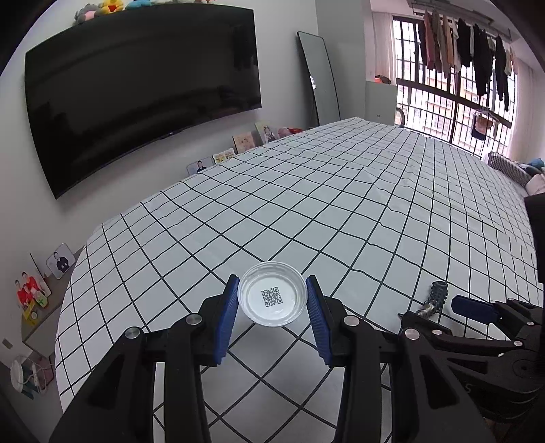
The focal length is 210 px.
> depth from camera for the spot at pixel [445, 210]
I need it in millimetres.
Roughly 272 mm.
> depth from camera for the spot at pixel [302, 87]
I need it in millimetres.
Roughly 1644 mm.
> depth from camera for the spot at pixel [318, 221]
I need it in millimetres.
Roughly 272 mm.
